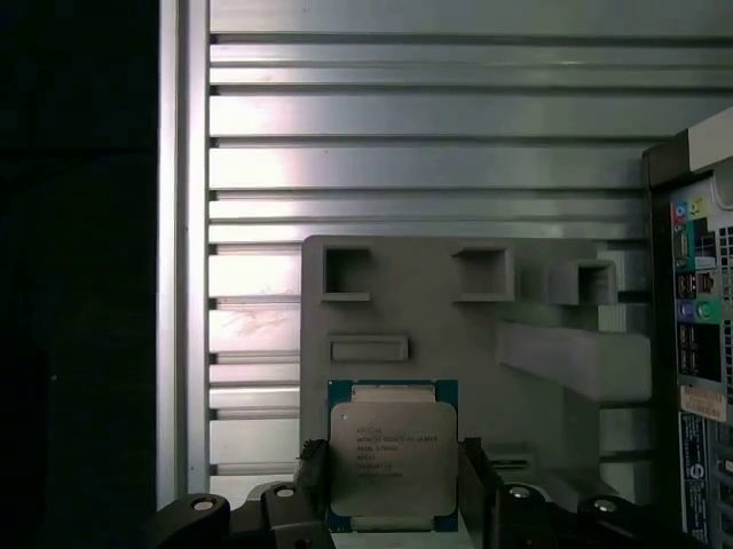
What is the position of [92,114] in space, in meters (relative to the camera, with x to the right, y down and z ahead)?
(-0.692, -0.421, 1.139)

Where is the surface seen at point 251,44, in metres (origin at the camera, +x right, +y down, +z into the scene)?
(-0.086, -0.179, 0.340)

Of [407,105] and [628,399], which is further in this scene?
[407,105]

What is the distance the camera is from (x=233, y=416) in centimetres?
32.7

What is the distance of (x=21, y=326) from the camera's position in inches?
44.40

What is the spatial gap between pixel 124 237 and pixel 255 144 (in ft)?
3.158

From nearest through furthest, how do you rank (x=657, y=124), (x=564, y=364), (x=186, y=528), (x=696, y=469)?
(x=186, y=528)
(x=564, y=364)
(x=696, y=469)
(x=657, y=124)

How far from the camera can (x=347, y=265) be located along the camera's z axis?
32.9 centimetres

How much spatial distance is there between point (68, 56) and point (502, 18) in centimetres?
123.4

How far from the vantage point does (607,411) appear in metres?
0.336

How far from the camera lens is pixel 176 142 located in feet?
1.094

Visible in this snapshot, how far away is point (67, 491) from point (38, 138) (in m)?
0.890

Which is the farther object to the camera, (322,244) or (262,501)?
(322,244)

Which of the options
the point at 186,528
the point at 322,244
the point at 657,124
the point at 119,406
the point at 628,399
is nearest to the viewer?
the point at 186,528

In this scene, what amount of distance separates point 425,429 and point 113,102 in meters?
1.290

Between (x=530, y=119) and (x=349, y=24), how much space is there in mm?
155

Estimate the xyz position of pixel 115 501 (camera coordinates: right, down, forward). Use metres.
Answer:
(-0.625, 0.553, 1.122)

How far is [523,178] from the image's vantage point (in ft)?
1.120

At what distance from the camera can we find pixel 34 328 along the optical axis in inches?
44.50

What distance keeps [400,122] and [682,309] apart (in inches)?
9.56

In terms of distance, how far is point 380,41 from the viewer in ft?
1.124

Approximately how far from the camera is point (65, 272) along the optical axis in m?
1.138

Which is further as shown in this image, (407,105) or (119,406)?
(119,406)
